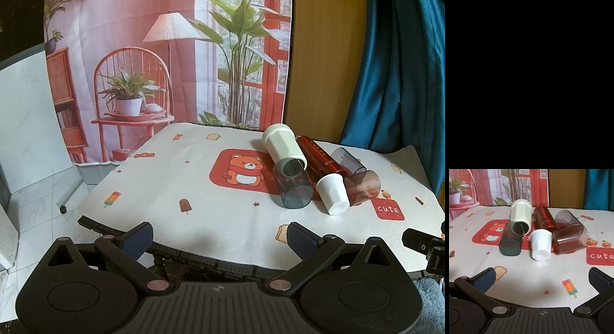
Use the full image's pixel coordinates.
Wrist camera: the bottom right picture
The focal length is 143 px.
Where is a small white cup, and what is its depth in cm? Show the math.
Position in the image: (540, 244)
Endpoints: (539, 261), (541, 229)
Span in the image = √((541 − 539)² + (261 − 229)²) = 32 px
Physical span ≈ 8.6 cm
Distance = focal length × physical span / span in the image = 143 × 8.6 / 32 = 38.4 cm
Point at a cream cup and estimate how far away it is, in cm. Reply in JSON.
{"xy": [521, 217], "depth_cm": 45.3}
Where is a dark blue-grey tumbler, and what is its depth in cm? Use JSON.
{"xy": [511, 241], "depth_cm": 37.4}
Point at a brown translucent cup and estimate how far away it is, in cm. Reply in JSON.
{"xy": [570, 241], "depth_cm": 37.1}
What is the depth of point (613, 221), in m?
0.535
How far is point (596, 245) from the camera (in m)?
0.418
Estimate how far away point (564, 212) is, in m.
0.489
